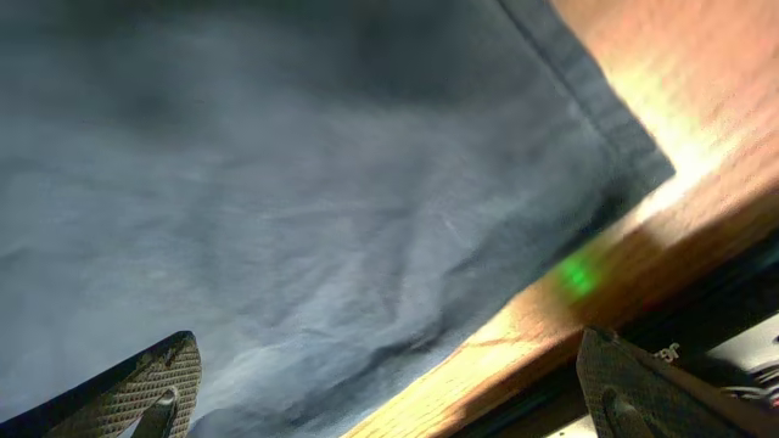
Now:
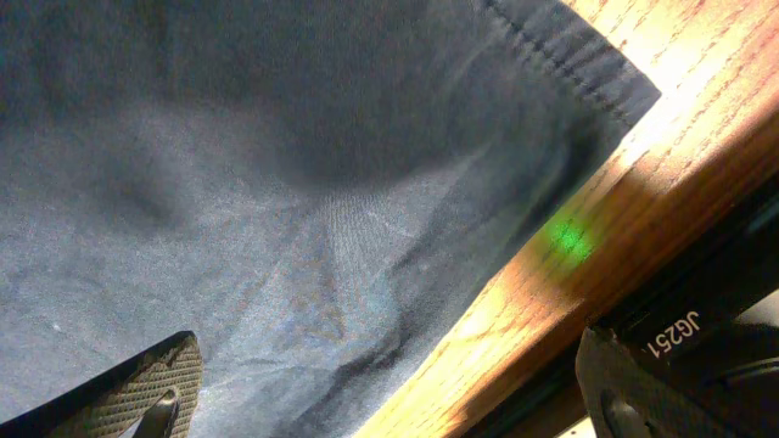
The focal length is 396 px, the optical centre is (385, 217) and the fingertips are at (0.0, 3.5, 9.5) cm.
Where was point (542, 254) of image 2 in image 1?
[555, 284]
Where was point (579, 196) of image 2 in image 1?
[599, 240]
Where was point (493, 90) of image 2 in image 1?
[559, 149]
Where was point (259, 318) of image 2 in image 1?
[327, 295]
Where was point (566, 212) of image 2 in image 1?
[583, 252]
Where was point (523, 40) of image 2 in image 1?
[584, 115]
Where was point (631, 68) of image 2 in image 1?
[658, 150]
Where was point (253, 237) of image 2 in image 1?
[345, 227]
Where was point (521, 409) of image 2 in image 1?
[514, 413]
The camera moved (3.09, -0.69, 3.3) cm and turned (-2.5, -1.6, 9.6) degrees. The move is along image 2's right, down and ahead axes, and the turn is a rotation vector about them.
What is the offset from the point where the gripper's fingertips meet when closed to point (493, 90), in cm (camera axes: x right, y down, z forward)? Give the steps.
In image 1: (559, 149)
Lens distortion: small
With the camera's turn undone = (559, 149) rotated by (2.5, 1.6, -9.6) degrees = (559, 100)
Disparity in x = 559 − 493 = 66 px
Pixels from centre = 559 − 385 = 174 px
Depth = (focal length × move right − pixels from centre × move ahead) ÷ disparity = (396 × 3.09 − 174 × 3.3) ÷ 66 = (1223.64 − 574.2) ÷ 66 = 649.44 ÷ 66 = 9.8 cm
Right of the camera = (x − centre x) × depth ÷ focal length = (493 − 385) × 9.8 ÷ 396 = 2.7 cm
Down from the camera = (y − centre y) × depth ÷ focal length = (90 − 217) × 9.8 ÷ 396 = -3.1 cm
Offset = (right, down, depth) − fingertips = (2.7, -3.1, 9.8) − (0.0, 3.5, 9.5) = (2.7, -6.6, 0.3) cm
Is that point where the fingertips would close? no
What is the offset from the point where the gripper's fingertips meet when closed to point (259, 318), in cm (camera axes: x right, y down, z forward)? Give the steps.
In image 1: (327, 295)
Lens distortion: small
With the camera's turn undone = (327, 295) rotated by (2.5, 1.6, -9.6) degrees = (351, 285)
Disparity in x = 351 − 259 = 92 px
Pixels from centre = 351 − 385 = -34 px
Depth = (focal length × move right − pixels from centre × move ahead) ÷ disparity = (396 × 3.09 − (-34) × 3.3) ÷ 92 = (1223.64 − (-112.2)) ÷ 92 = 1335.84 ÷ 92 = 14.5 cm
Right of the camera = (x − centre x) × depth ÷ focal length = (259 − 385) × 14.5 ÷ 396 = -4.6 cm
Down from the camera = (y − centre y) × depth ÷ focal length = (318 − 217) × 14.5 ÷ 396 = 3.7 cm
Offset = (right, down, depth) − fingertips = (-4.6, 3.7, 14.5) − (0.0, 3.5, 9.5) = (-4.6, 0.2, 5.0) cm
Is that point where the fingertips would close? no
